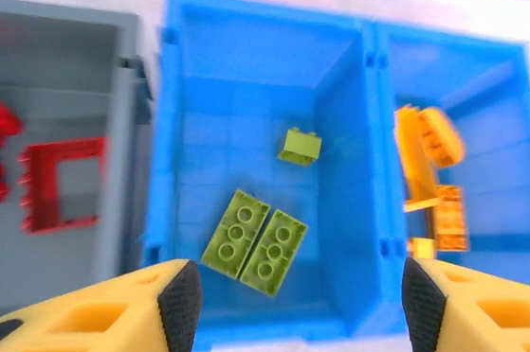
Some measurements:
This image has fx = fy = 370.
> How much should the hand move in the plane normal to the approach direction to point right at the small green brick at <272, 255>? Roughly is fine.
left 2 centimetres, down 15 centimetres
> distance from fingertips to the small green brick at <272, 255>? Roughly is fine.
22 centimetres
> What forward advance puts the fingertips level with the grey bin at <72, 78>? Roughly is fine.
22 centimetres
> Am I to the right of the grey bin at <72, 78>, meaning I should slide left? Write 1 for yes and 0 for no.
1
